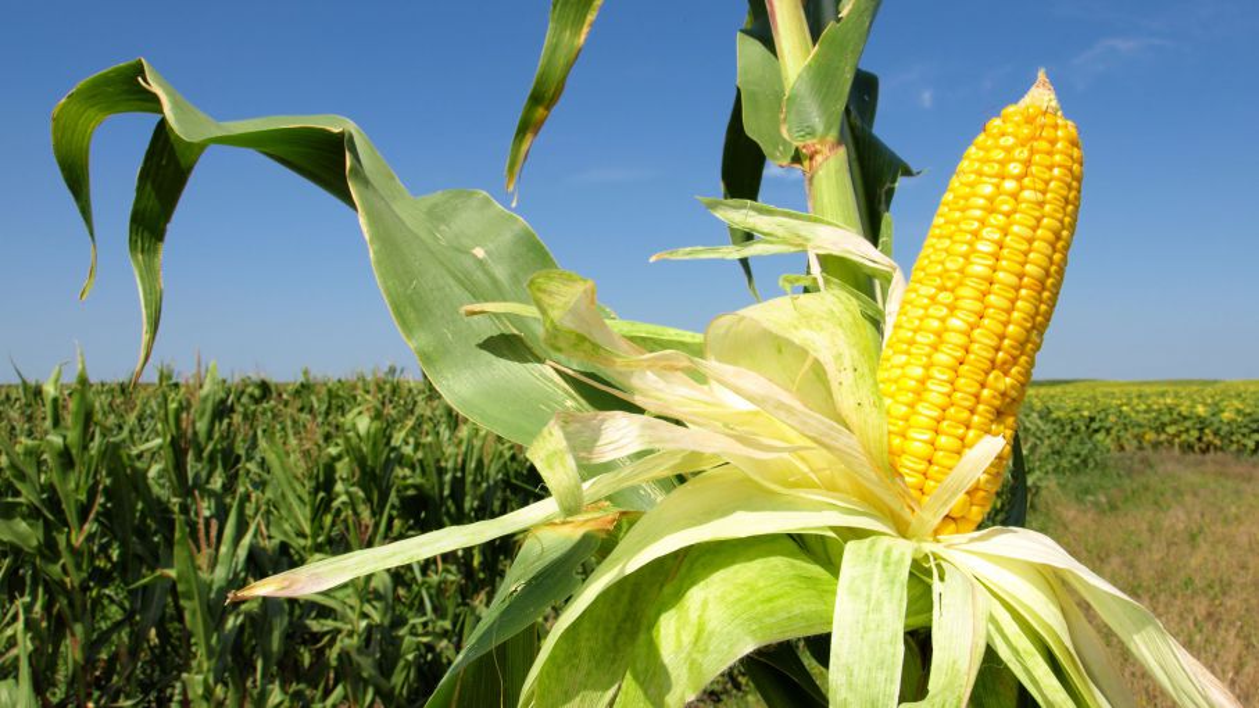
Input: Using depth, how far is the surface at (671,603) from the green corn leaf located at (394,232)? A rough figure will do.
Output: approximately 0.18 m
Input: In this picture, how far from the camera is the surface at (1026,558)? A rough figure will do.
Output: approximately 0.37 m
Input: Estimate depth: the surface at (969,363). A rough figure will do.
Output: approximately 0.41 m
Input: Depth reading at the green corn leaf located at (394,232)? A rough figure will do.
Output: approximately 0.43 m
Input: If I'm looking through this camera, how far away is the surface at (1007,603)? A rough figure will do.
Output: approximately 0.39 m
